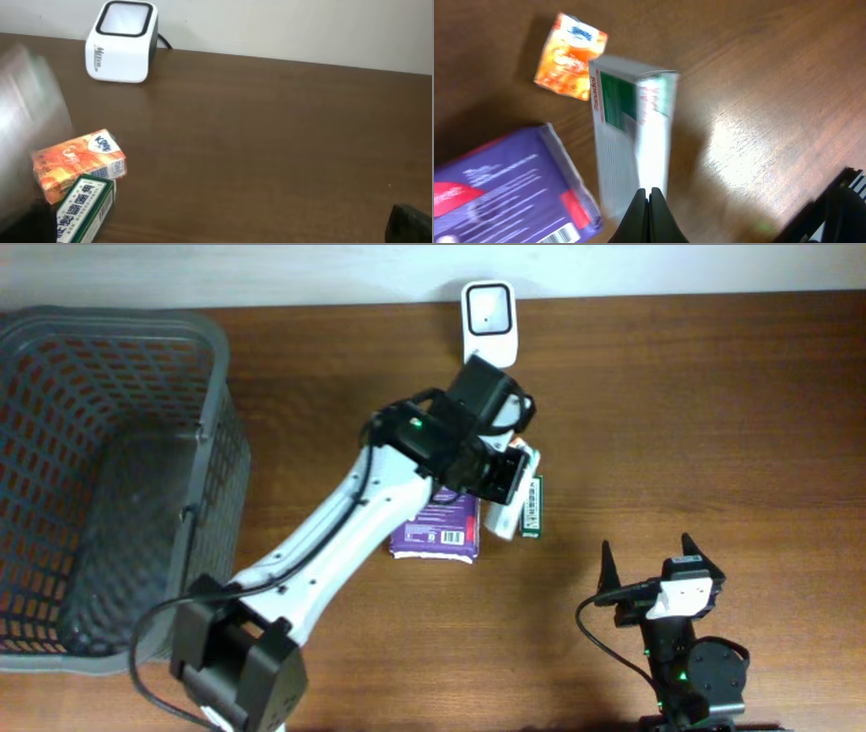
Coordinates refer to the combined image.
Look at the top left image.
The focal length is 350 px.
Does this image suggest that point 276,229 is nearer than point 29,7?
Yes

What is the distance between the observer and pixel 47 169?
0.309 m

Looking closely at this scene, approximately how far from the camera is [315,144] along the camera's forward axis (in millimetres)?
417

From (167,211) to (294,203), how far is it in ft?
0.395

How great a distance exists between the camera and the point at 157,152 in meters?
0.383

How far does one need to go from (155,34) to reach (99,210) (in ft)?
1.035

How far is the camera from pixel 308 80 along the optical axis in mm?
559

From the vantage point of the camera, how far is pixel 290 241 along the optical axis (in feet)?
0.983

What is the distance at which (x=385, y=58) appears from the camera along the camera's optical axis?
24.09 inches

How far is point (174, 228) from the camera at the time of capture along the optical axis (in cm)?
30.1

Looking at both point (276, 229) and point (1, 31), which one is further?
point (1, 31)

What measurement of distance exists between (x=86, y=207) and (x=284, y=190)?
0.602 ft

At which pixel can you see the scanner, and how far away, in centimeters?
(122, 42), 47.6 centimeters

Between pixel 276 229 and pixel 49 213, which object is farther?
pixel 276 229

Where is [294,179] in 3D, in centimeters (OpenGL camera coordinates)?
(8.2, -6.0, -36.2)

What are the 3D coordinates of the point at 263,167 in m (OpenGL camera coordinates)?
(0.052, -0.049, -0.376)

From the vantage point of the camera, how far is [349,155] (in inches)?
15.92

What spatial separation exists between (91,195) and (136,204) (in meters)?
0.047
